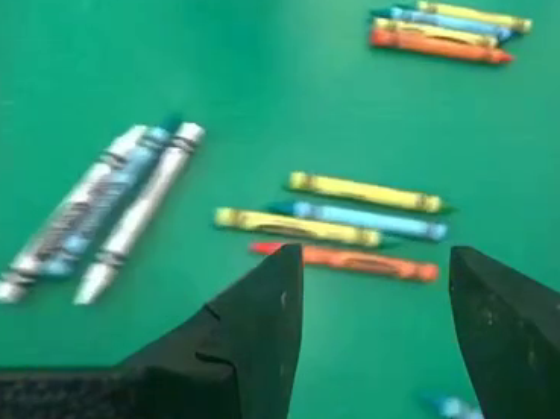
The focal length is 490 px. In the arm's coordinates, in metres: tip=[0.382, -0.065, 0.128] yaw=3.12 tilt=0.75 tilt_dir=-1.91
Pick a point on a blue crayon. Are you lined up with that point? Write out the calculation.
Blue crayon: pixel (401, 226)
Spot straight below the gripper: (278, 316)
Gap right in the picture: about 0.060 m
Gap up in the picture: about 0.044 m
Picture right, in the arm's axes = (cos(yaw), sin(yaw)) = (cos(3.12), sin(3.12)) = (-1.000, 0.022)
Picture up, in the arm's axes = (-sin(yaw), cos(yaw)) = (-0.022, -1.000)
Move = gap right * picture right + gap up * picture up = 0.060 * (-1.000, 0.022) + 0.044 * (-0.022, -1.000) = (-0.061, -0.043) m
New position = tip + move = (0.382, -0.065) + (-0.061, -0.043) = (0.321, -0.108) m
Distance to move = sqrt((-0.061)^2 + (-0.043)^2) = 0.075 m
Lined up (within 0.02 m)? 0.075 >= 0.02, so no
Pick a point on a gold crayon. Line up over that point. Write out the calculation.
Gold crayon: pixel (249, 220)
Spot straight below the gripper: (278, 316)
Gap right in the picture: about -0.016 m
Gap up in the picture: about 0.043 m
Picture right, in the arm's axes = (cos(yaw), sin(yaw)) = (cos(3.12), sin(3.12)) = (-1.000, 0.022)
Picture up, in the arm's axes = (-sin(yaw), cos(yaw)) = (-0.022, -1.000)
Move = gap right * picture right + gap up * picture up = -0.016 * (-1.000, 0.022) + 0.043 * (-0.022, -1.000) = (0.015, -0.043) m
New position = tip + move = (0.382, -0.065) + (0.015, -0.043) = (0.397, -0.108) m
Distance to move = sqrt(0.015^2 + (-0.043)^2) = 0.046 m
Lined up to begin with (within 0.02 m)? 0.046 >= 0.02, so no
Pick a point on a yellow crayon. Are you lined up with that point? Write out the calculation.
Yellow crayon: pixel (327, 185)
Spot straight below the gripper: (278, 316)
Gap right in the picture: about 0.021 m
Gap up in the picture: about 0.063 m
Picture right, in the arm's axes = (cos(yaw), sin(yaw)) = (cos(3.12), sin(3.12)) = (-1.000, 0.022)
Picture up, in the arm's axes = (-sin(yaw), cos(yaw)) = (-0.022, -1.000)
Move = gap right * picture right + gap up * picture up = 0.021 * (-1.000, 0.022) + 0.063 * (-0.022, -1.000) = (-0.022, -0.063) m
New position = tip + move = (0.382, -0.065) + (-0.022, -0.063) = (0.360, -0.128) m
Distance to move = sqrt((-0.022)^2 + (-0.063)^2) = 0.067 m
Lined up (within 0.02 m)? 0.067 >= 0.02, so no
